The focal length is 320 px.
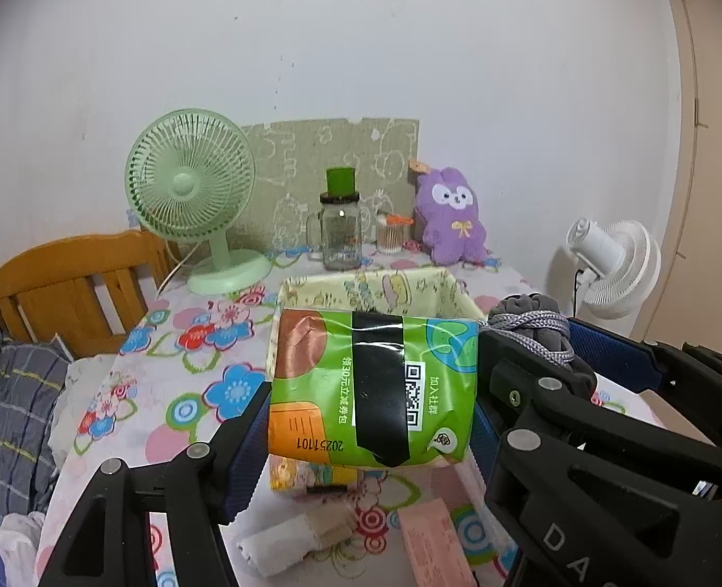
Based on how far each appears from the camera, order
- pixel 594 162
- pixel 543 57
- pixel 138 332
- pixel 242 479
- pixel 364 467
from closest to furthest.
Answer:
pixel 242 479 < pixel 364 467 < pixel 138 332 < pixel 543 57 < pixel 594 162

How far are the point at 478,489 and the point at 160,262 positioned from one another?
730 millimetres

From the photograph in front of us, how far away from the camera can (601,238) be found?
629 mm

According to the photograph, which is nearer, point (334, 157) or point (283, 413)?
point (283, 413)

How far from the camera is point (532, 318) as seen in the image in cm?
11.5

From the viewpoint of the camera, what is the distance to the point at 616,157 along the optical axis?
0.706 meters

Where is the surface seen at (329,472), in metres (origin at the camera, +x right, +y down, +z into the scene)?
(-0.026, 0.142, 0.228)

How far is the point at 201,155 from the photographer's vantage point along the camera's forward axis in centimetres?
39.1

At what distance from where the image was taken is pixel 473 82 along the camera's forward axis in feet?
1.920

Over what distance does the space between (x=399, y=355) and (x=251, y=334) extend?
0.369 meters

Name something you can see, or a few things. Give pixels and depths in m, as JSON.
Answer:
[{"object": "green tissue pack", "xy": [374, 387], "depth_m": 0.104}, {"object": "white roll", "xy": [288, 544], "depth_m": 0.179}, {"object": "pink paper slip", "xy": [437, 550], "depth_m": 0.174}]

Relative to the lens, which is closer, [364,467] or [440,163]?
[364,467]

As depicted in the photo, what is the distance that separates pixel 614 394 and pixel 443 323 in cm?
36.1

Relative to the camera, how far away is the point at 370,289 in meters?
0.372

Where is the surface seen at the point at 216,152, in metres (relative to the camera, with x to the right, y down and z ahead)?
(-0.209, -0.203, 0.397)

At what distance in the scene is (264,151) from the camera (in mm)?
608

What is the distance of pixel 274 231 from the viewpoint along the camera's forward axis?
0.695 m

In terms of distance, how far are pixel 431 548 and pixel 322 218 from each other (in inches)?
20.35
